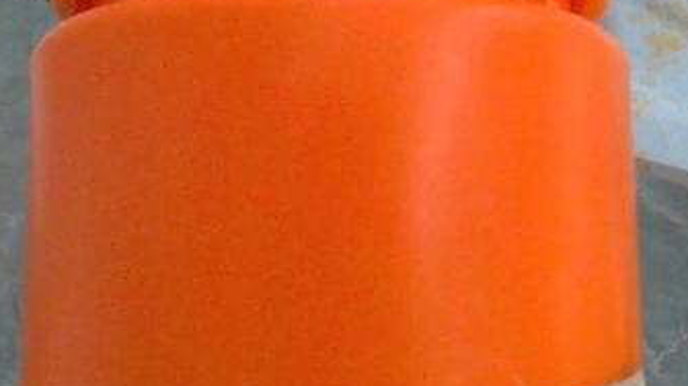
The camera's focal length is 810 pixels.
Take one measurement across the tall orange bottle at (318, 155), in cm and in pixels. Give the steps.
True size ≈ 4.5 cm
Edge pixels: (34, 141), (630, 171)
Size in the image = √((630 - 34)² + (171 - 141)²) = 597 px
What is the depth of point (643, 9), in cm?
62.4
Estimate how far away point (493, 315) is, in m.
0.050
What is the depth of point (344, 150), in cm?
4.9
